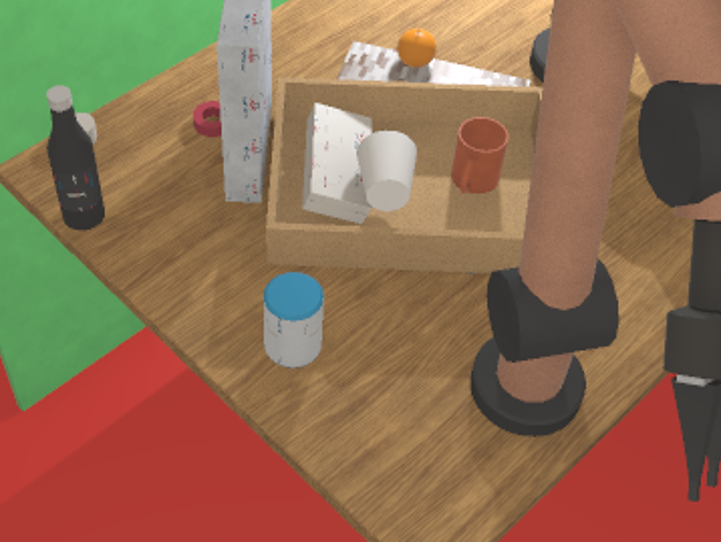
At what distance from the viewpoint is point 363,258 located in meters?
1.48

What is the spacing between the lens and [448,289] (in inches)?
58.41

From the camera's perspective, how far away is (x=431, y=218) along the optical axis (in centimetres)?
155.7

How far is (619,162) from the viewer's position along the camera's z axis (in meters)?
1.65

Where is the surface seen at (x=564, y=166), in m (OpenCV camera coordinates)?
(0.201, -0.104, 1.085)

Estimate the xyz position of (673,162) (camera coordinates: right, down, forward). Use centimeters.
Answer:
(26.0, -9.1, 91.8)

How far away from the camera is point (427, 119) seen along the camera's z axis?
1674 millimetres

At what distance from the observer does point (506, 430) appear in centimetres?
134.6

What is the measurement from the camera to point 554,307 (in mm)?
1202

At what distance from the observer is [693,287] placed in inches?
37.09

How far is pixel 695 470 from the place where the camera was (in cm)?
93.7

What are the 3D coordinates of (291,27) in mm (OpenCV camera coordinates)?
(-117, -409, 1811)
